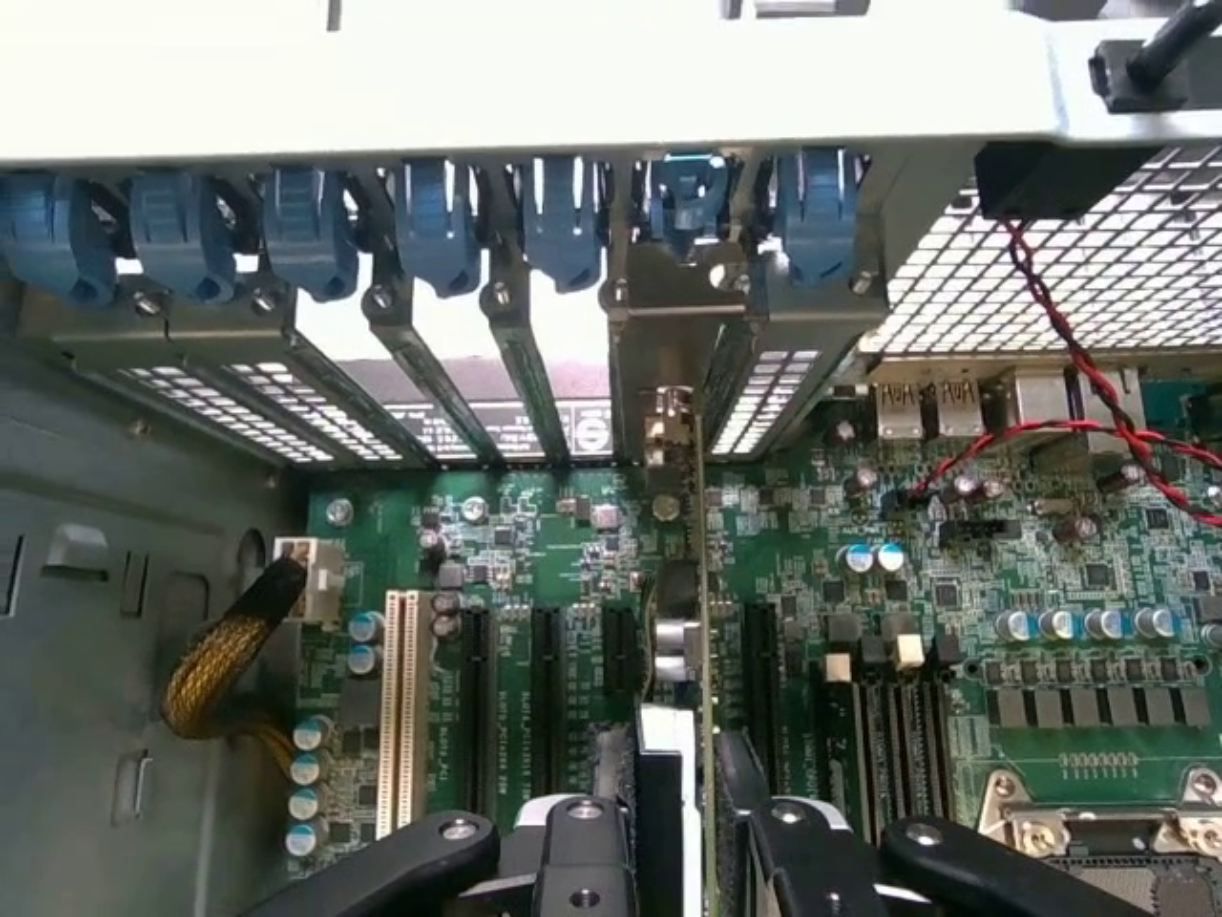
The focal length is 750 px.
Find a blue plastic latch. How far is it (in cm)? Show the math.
Pixel: (430, 220)
Edges: (398, 231), (474, 223)
Span in pixels = sqrt((474 - 398)**2 + (231 - 223)**2) = 76 px
Actual span ~ 1.2 cm
Depth = focal length * actual span / span in pixels = 750 * 1.2 / 76 = 11.8 cm
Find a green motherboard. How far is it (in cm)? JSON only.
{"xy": [1070, 556], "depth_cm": 22.5}
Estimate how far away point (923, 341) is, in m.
0.193
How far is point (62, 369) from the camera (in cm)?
14.0
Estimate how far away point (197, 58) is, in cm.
9.0
